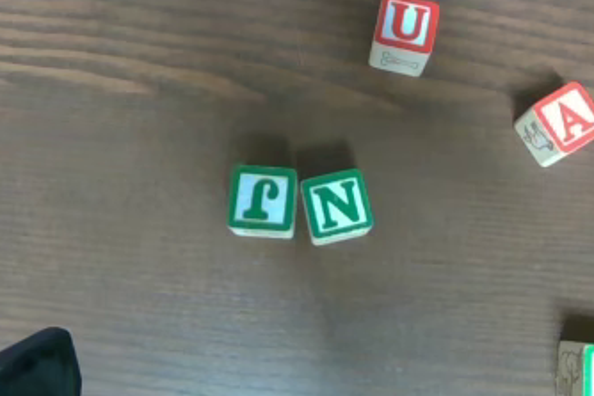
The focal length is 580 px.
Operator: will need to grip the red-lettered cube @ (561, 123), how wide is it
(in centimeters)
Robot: around 4 centimeters
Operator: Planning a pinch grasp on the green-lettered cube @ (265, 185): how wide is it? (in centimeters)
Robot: around 3 centimeters
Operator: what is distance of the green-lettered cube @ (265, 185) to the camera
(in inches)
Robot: around 11 inches
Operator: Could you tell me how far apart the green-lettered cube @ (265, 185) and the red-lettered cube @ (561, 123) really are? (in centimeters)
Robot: around 15 centimeters
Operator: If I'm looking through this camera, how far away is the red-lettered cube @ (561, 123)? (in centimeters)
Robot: around 29 centimeters
